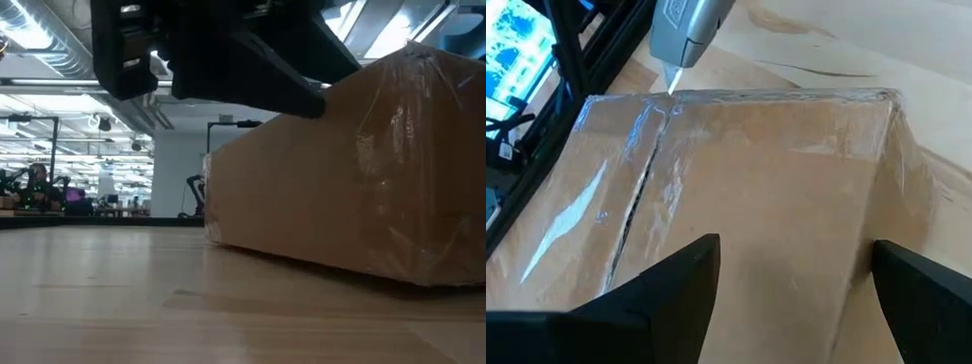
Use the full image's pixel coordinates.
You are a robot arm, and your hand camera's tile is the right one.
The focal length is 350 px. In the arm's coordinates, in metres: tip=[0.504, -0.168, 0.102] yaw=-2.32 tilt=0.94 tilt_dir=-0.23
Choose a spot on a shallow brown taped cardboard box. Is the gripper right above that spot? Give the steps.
Shallow brown taped cardboard box: pixel (739, 201)
Where the gripper would land: (804, 257)
Offset right in the image ≈ -0.024 m
Offset up in the image ≈ 0.024 m
Image right, in the arm's axes = (cos(yaw), sin(yaw)) = (cos(-2.32), sin(-2.32)) = (-0.681, -0.732)
Image up, in the arm's axes = (-sin(yaw), cos(yaw)) = (0.732, -0.681)
Move = offset right · image right + offset up · image up = -0.024 · (-0.681, -0.732) + 0.024 · (0.732, -0.681) = (0.034, 0.001) m
New position = tip + move = (0.504, -0.168) + (0.034, 0.001) = (0.538, -0.167) m
Length of the move = √(0.034² + 0.001²) = 0.034 m
Lined up (within 0.02 m)? 0.034 ≥ 0.02, so no
